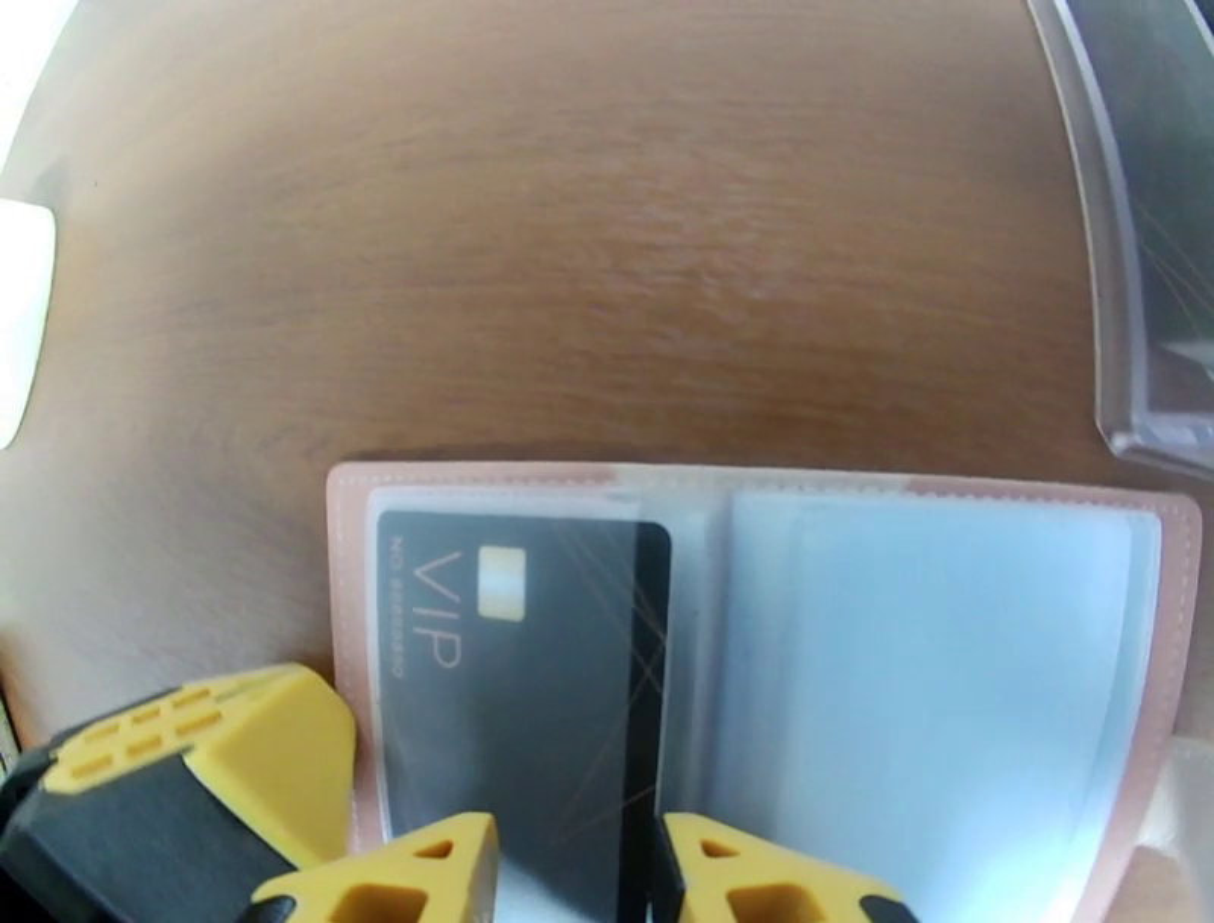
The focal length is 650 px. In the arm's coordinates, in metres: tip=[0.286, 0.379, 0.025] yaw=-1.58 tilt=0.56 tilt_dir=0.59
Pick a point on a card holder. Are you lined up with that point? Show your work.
Card holder: at (920, 686)
Spot straight below the gripper: (622, 807)
Gap right in the picture ~ 0.046 m
Gap up in the picture ~ 0.020 m
Picture right, in the arm's axes = (cos(yaw), sin(yaw)) = (cos(-1.58), sin(-1.58)) = (-0.009, -1.000)
Picture up, in the arm's axes = (-sin(yaw), cos(yaw)) = (1.000, -0.009)
Move = gap right * picture right + gap up * picture up = 0.046 * (-0.009, -1.000) + 0.020 * (1.000, -0.009) = (0.020, -0.046) m
Goal = tip + move = (0.286, 0.379) + (0.020, -0.046) = (0.306, 0.333) m
Distance to move = sqrt(0.020**2 + (-0.046)**2) = 0.050 m
Lined up (within 0.02 m)? 0.050 >= 0.02, so no
